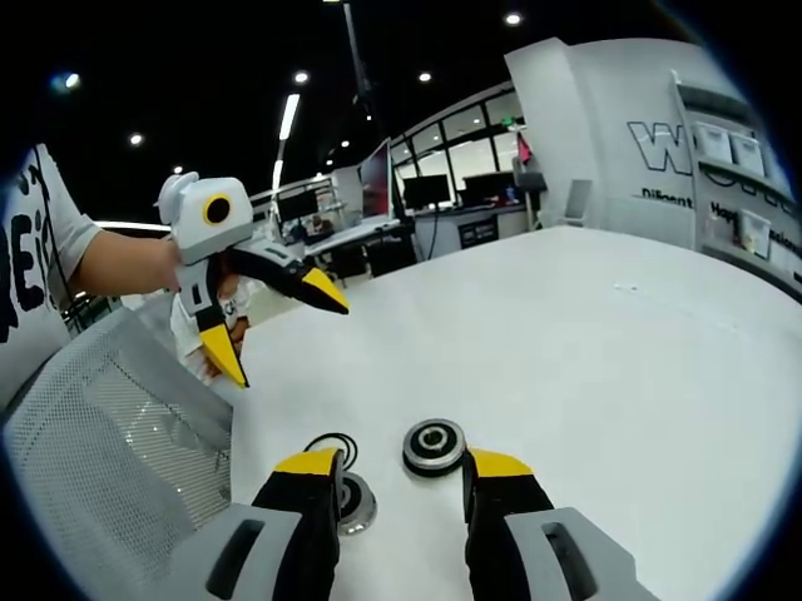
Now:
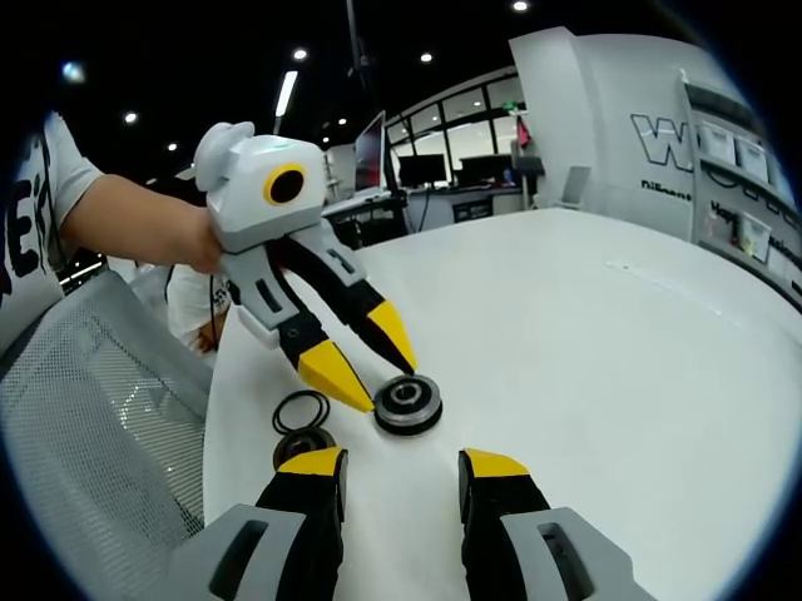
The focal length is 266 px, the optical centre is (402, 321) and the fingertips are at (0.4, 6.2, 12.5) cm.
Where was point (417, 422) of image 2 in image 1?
[445, 466]
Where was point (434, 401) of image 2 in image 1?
[459, 445]
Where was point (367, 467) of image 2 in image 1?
[397, 506]
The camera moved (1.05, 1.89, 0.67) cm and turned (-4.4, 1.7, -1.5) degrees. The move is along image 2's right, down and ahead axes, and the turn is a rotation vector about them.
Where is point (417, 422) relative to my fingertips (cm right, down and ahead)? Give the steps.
In image 1: (445, 466)
Lens distortion: too large to triangulate
Depth by eye ≈ 14.6 cm
Right of the camera ≈ 0.9 cm
Down from the camera ≈ 5.9 cm
Offset = (right, down, depth) - fingertips = (0.9, 5.9, 14.6) - (0.4, 6.2, 12.5) = (0.5, -0.3, 2.1) cm
Between the fingers? no
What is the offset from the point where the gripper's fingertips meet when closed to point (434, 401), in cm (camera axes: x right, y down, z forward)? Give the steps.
In image 1: (459, 445)
Lens distortion: too large to triangulate
Depth by eye ≈ 15.4 cm
Right of the camera ≈ 1.9 cm
Down from the camera ≈ 4.8 cm
Offset = (right, down, depth) - fingertips = (1.9, 4.8, 15.4) - (0.4, 6.2, 12.5) = (1.5, -1.4, 2.9) cm
Between the fingers? no
